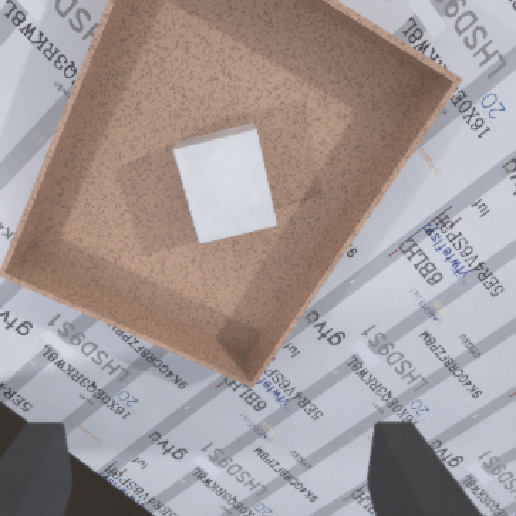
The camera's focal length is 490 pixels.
**Question:** How much should the claw move across and up or down to aim at the tray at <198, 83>?
**Answer:** 13mm to the left, 55mm up

**Question:** fingers -> the spot at <56, 158>: lateral, vertical, depth?
**Answer:** 105mm to the left, 10mm up, 242mm forward

**Question:** For the fingers to point straight at the spot at <107, 24>, how much horizontal and vertical travel is needed?
**Answer:** 64mm to the left, 88mm up

**Question:** distance from fingertips to the box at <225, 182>?
**Answer:** 234mm

**Question:** What's the fingertip-to-target distance if the target is the spot at <310, 58>?
**Answer:** 282mm

